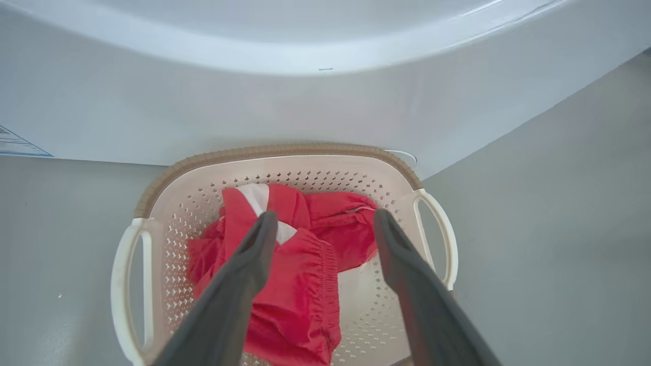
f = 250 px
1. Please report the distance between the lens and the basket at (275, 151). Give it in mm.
Looks like 265 mm.
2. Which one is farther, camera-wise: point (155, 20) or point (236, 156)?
Looks like point (236, 156).
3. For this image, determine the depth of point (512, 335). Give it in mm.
Depth: 416 mm.
